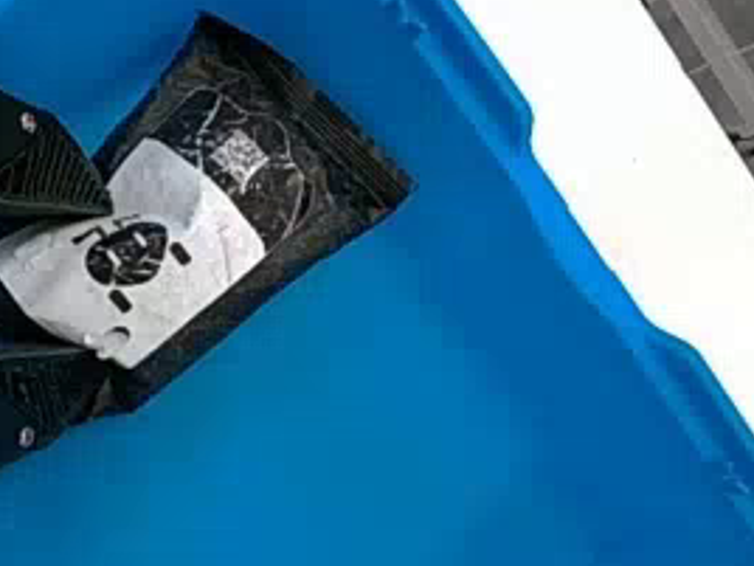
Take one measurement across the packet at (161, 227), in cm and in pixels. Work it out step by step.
Real size ≈ 11.7 cm
Endpoints: (32, 336), (321, 93)
Apparent size = √((321 − 32)² + (336 − 93)²) = 378 px
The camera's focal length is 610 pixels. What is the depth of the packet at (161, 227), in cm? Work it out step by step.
Depth = focal length × real size / apparent size = 610 × 11.7 / 378 = 18.9 cm
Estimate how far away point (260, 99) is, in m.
0.196
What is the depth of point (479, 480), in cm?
24.2
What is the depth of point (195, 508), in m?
0.201
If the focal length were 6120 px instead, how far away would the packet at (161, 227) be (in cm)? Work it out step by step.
Depth = focal length × real size / apparent size = 6120 × 11.7 / 378 = 189.4 cm
